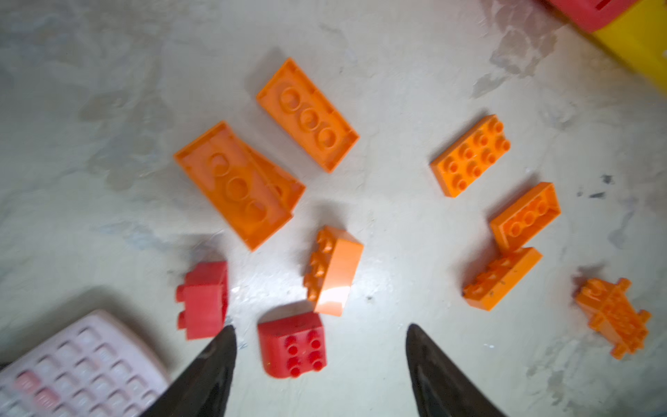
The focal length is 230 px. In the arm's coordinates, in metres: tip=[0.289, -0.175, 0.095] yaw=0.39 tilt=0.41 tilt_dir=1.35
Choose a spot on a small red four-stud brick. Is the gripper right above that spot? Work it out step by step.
Small red four-stud brick: at (294, 345)
Going straight down, the gripper lands at: (291, 259)
Offset right in the picture ≈ -0.003 m
Offset up in the picture ≈ -0.049 m
Picture right, in the arm's axes = (cos(yaw), sin(yaw)) = (cos(0.39), sin(0.39)) = (0.925, 0.380)
Picture up, in the arm's axes = (-sin(yaw), cos(yaw)) = (-0.380, 0.925)
Move = offset right × picture right + offset up × picture up = -0.003 × (0.925, 0.380) + (-0.049) × (-0.380, 0.925) = (0.016, -0.046) m
Target = tip + move = (0.289, -0.175) + (0.016, -0.046) = (0.305, -0.221) m
Length of the move = √(0.016² + (-0.046)²) = 0.049 m
Lined up (within 0.02 m)? 0.049 ≥ 0.02, so no
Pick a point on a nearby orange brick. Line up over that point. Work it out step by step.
Nearby orange brick: at (334, 270)
Going straight down, the gripper lands at: (291, 259)
Offset right in the picture ≈ 0.023 m
Offset up in the picture ≈ 0.003 m
Picture right, in the arm's axes = (cos(yaw), sin(yaw)) = (cos(0.39), sin(0.39)) = (0.925, 0.380)
Picture up, in the arm's axes = (-sin(yaw), cos(yaw)) = (-0.380, 0.925)
Move = offset right × picture right + offset up × picture up = 0.023 × (0.925, 0.380) + 0.003 × (-0.380, 0.925) = (0.020, 0.012) m
Target = tip + move = (0.289, -0.175) + (0.020, 0.012) = (0.309, -0.163) m
Length of the move = √(0.020² + 0.012²) = 0.023 m
Lined up before the move (within 0.02 m)? 0.023 ≥ 0.02, so no
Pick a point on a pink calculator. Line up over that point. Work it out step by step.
Pink calculator: at (72, 364)
Going straight down, the gripper lands at: (291, 259)
Offset right in the picture ≈ -0.128 m
Offset up in the picture ≈ -0.039 m
Picture right, in the arm's axes = (cos(yaw), sin(yaw)) = (cos(0.39), sin(0.39)) = (0.925, 0.380)
Picture up, in the arm's axes = (-sin(yaw), cos(yaw)) = (-0.380, 0.925)
Move = offset right × picture right + offset up × picture up = -0.128 × (0.925, 0.380) + (-0.039) × (-0.380, 0.925) = (-0.104, -0.085) m
Target = tip + move = (0.289, -0.175) + (-0.104, -0.085) = (0.185, -0.260) m
Length of the move = √((-0.104)² + (-0.085)²) = 0.134 m
Lined up before the move (within 0.02 m)? 0.134 ≥ 0.02, so no
